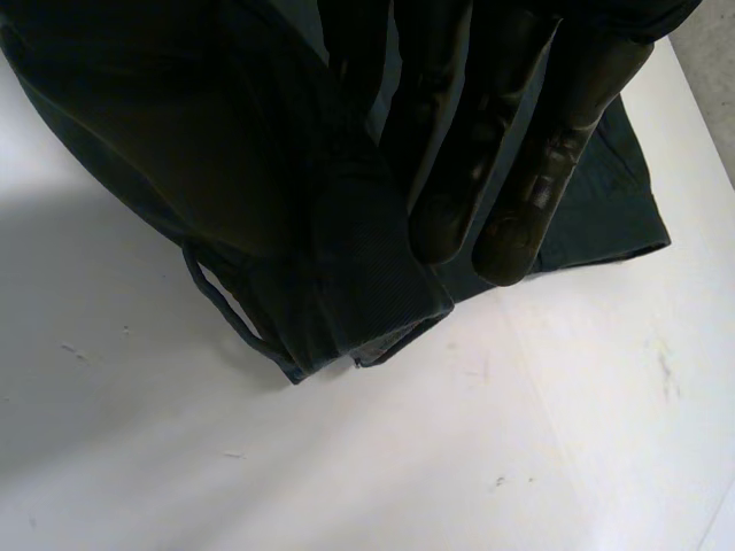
Between point [675, 440] and point [68, 222], the one closer to the camera is point [68, 222].
Between point [129, 527] and point [436, 440], the one closer to the camera is point [129, 527].
Between point [233, 465] and point [447, 387], the one closer to the camera is point [233, 465].
Point [459, 271] lies at roughly 0.24 metres from the camera.
